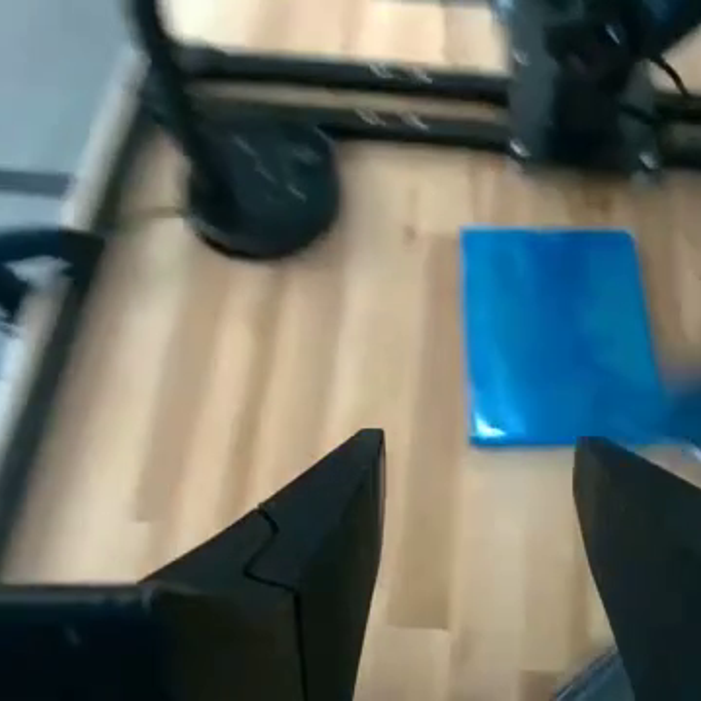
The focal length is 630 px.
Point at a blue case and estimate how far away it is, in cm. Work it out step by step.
Position in the image: (559, 333)
Opposite edges: (463, 339), (652, 331)
Size in the image = √((652 − 463)² + (339 − 331)²) = 189 px
True size ≈ 14.0 cm
Distance = focal length × true size ÷ size in the image = 630 × 14.0 ÷ 189 = 46.7 cm
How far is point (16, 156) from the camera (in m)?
1.627
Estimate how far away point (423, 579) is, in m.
0.392
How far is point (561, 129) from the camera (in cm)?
51.6
